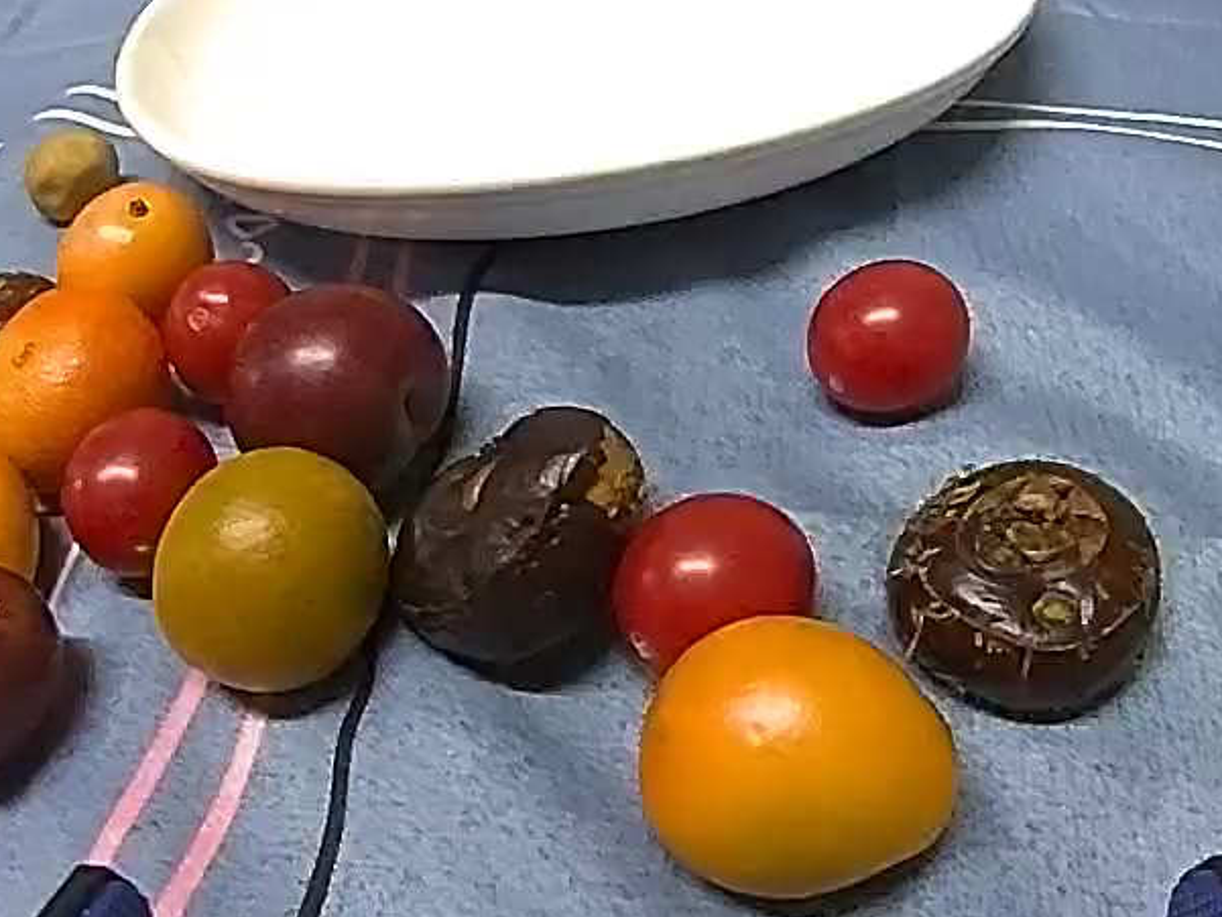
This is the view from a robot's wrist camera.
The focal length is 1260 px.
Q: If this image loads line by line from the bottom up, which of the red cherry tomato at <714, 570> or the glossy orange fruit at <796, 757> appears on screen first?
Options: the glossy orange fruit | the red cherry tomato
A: the glossy orange fruit
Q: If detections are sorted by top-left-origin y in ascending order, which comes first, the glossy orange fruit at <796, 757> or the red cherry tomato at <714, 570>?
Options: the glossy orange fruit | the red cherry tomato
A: the red cherry tomato
